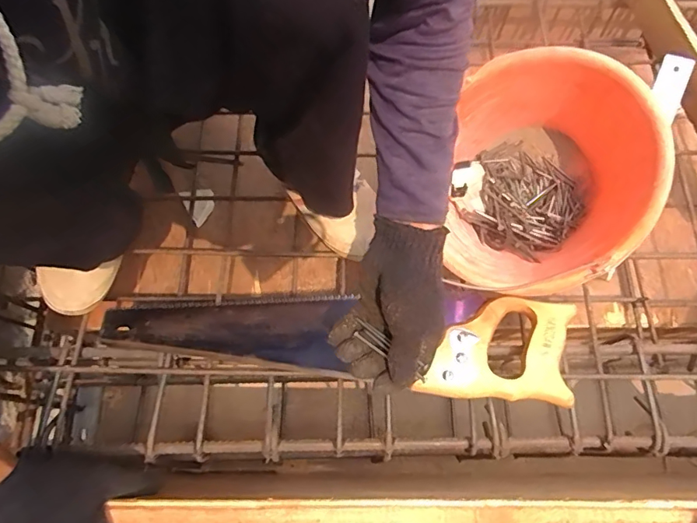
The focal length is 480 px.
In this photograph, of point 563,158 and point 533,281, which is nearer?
point 533,281

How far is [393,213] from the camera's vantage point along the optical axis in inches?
16.33

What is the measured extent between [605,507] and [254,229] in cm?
53.1

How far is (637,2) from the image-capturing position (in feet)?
2.359

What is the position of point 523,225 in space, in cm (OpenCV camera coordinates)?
(22.0, -4.5, 60.7)

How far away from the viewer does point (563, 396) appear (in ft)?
1.660

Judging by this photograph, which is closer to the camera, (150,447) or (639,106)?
(639,106)

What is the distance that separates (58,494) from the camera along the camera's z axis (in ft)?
1.428

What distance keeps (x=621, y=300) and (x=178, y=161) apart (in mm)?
582

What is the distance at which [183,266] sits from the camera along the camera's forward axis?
68.3cm

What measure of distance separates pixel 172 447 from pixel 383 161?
37.8cm

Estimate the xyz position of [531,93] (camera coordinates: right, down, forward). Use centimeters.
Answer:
(20.6, -18.8, 54.2)

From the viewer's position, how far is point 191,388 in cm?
81.4

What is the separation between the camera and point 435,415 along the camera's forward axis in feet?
2.513

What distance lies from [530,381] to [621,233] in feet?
0.580

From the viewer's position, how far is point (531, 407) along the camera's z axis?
2.677ft

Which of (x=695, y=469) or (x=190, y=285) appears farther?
(x=695, y=469)

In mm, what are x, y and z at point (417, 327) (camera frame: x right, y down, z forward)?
(57, 54, 397)

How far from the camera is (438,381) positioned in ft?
1.696

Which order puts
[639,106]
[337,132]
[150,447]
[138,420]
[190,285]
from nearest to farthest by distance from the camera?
[337,132], [639,106], [150,447], [190,285], [138,420]

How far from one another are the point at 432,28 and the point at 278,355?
1.183 ft

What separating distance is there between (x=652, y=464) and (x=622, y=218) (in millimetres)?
530

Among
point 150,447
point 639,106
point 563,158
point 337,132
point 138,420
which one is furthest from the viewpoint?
point 138,420
